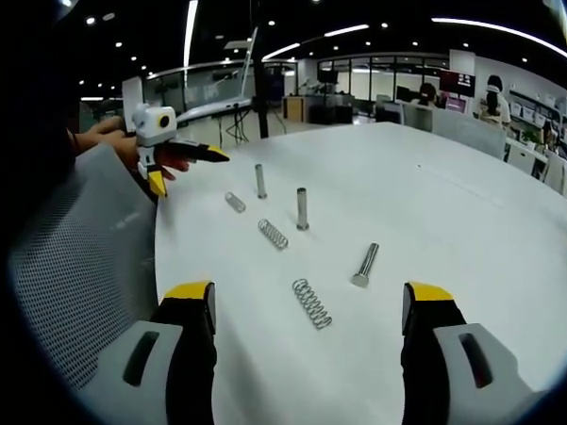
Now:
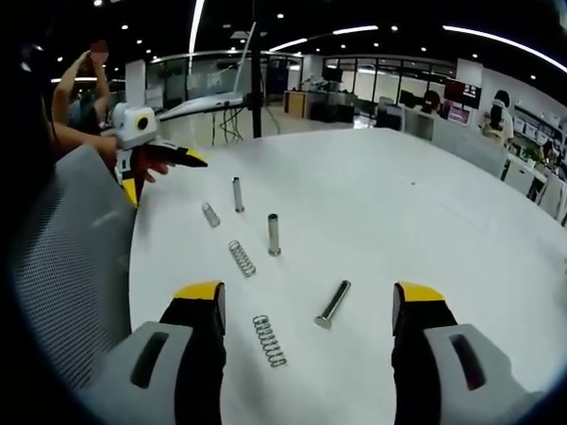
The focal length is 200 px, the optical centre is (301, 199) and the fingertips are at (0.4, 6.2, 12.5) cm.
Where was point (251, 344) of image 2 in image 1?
[289, 311]
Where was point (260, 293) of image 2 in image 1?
[295, 262]
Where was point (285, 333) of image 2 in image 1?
[325, 293]
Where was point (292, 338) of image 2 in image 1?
[333, 298]
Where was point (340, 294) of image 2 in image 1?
[371, 254]
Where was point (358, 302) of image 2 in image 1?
[386, 265]
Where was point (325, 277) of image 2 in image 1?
[353, 244]
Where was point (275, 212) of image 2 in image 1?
[303, 186]
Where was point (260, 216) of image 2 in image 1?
[284, 200]
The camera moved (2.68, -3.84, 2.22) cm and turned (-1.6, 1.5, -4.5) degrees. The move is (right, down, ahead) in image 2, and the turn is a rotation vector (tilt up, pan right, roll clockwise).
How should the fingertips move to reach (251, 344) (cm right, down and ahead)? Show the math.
Match in image 1: (289, 311)
Lens distortion: too large to triangulate
Depth by eye ≈ 14.6 cm
Right of the camera ≈ -4.7 cm
Down from the camera ≈ 13.6 cm
From the fingertips = (right, down, depth) - fingertips = (-4.7, 13.6, 14.6) - (0.4, 6.2, 12.5) = (-5.1, 7.4, 2.1) cm
If I closed now, would that point be between the fingertips? no
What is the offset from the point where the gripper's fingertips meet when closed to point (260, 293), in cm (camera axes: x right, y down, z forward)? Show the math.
Match in image 1: (295, 262)
Lens distortion: too large to triangulate
Depth by eye ≈ 19.8 cm
Right of the camera ≈ -4.4 cm
Down from the camera ≈ 10.3 cm
From the fingertips = (right, down, depth) - fingertips = (-4.4, 10.3, 19.8) - (0.4, 6.2, 12.5) = (-4.8, 4.1, 7.3) cm
If I closed now, would that point be between the fingertips? no
